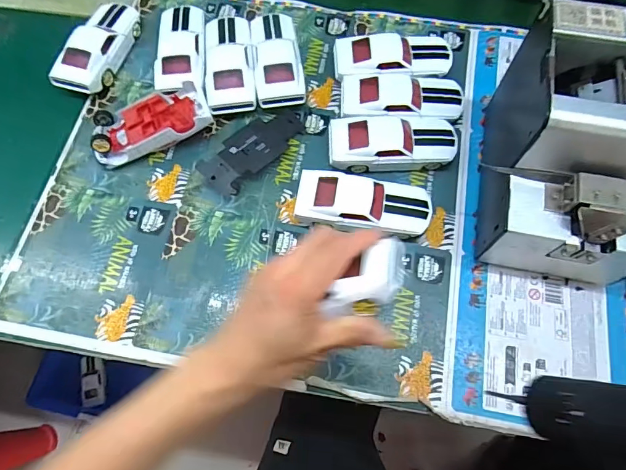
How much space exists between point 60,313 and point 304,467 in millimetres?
357

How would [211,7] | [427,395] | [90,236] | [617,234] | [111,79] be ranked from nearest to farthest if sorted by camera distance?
[617,234], [427,395], [90,236], [111,79], [211,7]

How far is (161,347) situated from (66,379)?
2.840 ft

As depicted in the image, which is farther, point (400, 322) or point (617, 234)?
point (400, 322)

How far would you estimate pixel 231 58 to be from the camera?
0.453m

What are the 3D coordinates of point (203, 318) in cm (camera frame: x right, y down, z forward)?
(-10.2, 7.8, 38.2)

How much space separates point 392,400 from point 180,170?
31.4 cm

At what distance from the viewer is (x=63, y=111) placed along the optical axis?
1.529 feet

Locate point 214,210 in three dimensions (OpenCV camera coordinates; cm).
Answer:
(-10.2, -2.6, 42.1)

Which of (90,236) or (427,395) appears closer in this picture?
(427,395)

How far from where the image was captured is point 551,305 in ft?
1.219

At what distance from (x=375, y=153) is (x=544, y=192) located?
0.155 meters

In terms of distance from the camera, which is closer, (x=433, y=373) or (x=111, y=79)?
(x=433, y=373)

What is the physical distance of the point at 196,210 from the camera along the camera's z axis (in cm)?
42.2

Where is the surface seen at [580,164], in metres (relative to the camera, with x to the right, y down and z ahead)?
(0.214, -0.057, 0.321)

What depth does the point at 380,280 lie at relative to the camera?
282 millimetres

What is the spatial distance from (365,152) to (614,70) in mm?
210

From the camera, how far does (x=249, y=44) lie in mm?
464

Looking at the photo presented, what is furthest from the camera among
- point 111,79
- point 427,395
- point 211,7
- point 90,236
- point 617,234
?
point 211,7

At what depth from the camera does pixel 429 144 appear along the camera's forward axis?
0.416 metres

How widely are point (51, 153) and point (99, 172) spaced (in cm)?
6.3

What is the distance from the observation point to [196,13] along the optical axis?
491mm

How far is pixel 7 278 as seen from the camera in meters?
0.401
